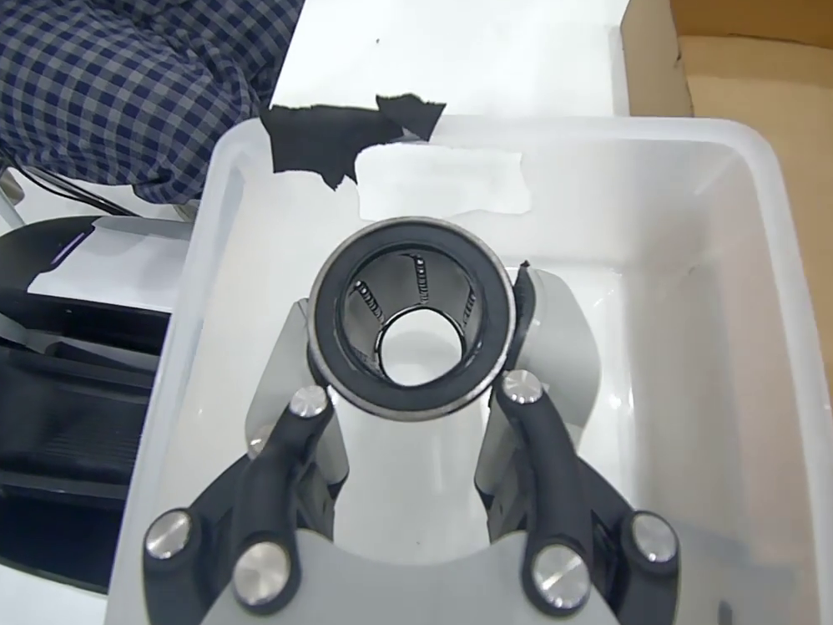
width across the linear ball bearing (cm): 5.3
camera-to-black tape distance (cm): 14.5
